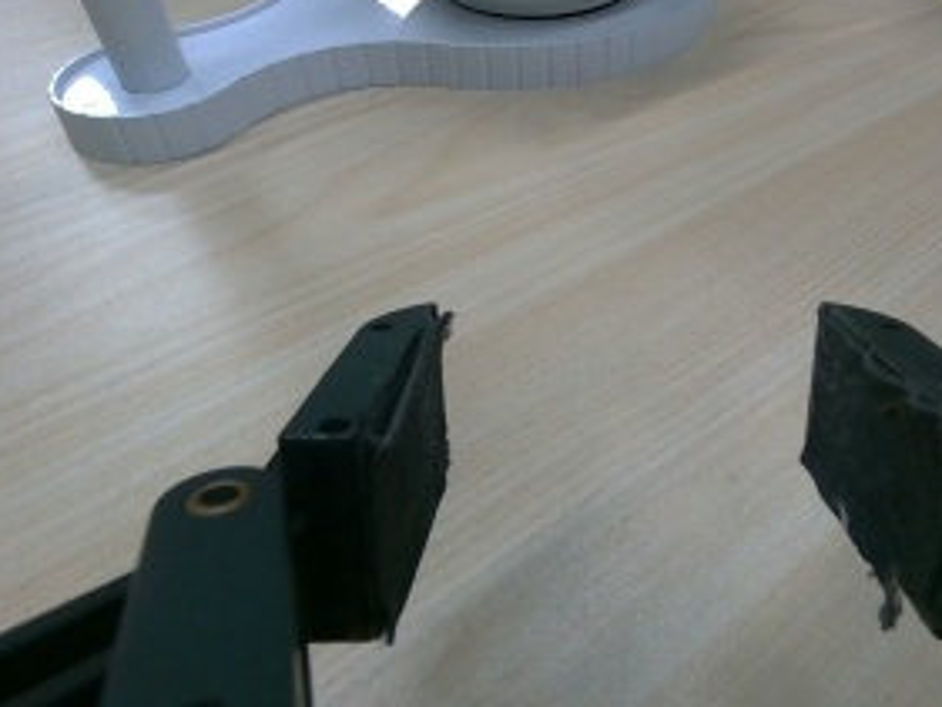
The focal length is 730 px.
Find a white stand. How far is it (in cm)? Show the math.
Position in the image: (353, 28)
Endpoints: (98, 33), (702, 33)
Size in the image = 702 - 98 = 604 px
Physical size ≈ 19.6 cm
Depth = focal length * physical size / size in the image = 730 * 19.6 / 604 = 23.7 cm
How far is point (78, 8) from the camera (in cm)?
29.0
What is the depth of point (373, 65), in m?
0.241
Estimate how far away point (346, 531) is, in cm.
7.1
